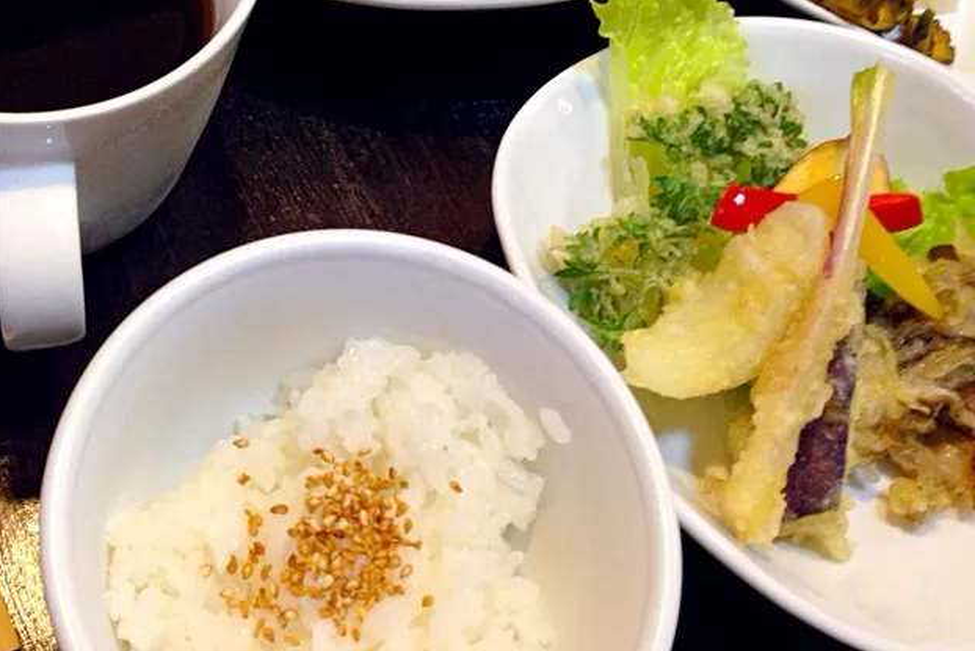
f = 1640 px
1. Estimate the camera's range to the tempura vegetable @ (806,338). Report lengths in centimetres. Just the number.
35.2
